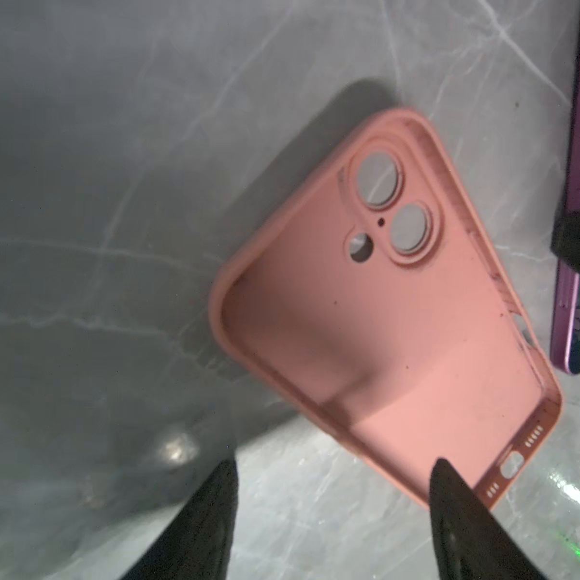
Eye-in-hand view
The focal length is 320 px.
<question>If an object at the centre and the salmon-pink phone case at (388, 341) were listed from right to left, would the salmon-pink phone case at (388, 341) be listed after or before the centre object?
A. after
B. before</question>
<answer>B</answer>
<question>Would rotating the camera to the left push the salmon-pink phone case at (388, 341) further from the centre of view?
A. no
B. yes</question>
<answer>B</answer>
